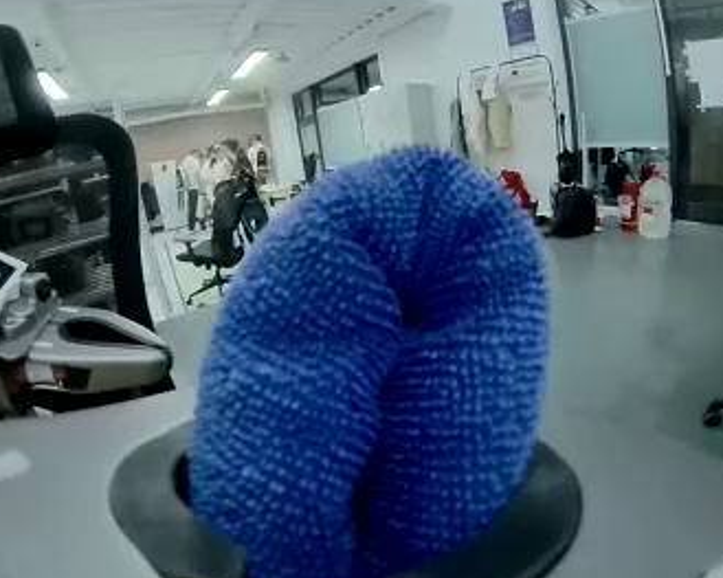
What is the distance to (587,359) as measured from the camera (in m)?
1.297

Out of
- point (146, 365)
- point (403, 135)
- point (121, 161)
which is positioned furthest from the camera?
point (403, 135)

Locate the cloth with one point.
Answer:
(383, 357)

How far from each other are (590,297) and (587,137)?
1866 millimetres

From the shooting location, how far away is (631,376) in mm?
1131

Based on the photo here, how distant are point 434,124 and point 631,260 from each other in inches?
99.73

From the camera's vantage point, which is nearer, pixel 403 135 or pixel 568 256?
pixel 568 256

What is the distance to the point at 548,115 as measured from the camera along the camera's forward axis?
2.425m

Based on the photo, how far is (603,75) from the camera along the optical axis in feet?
7.054

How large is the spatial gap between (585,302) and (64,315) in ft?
6.672

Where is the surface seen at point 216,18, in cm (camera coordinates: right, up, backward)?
(-154.0, 272.4, -252.8)

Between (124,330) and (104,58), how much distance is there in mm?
4434

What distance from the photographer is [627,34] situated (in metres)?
1.802

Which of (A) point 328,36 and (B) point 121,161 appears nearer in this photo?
(B) point 121,161

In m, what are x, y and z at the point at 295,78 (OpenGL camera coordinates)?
(-1.131, 3.517, -4.792)

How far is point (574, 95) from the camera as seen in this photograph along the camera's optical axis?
2434 millimetres

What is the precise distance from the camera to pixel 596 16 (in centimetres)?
190.9

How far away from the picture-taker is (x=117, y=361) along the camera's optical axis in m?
0.217
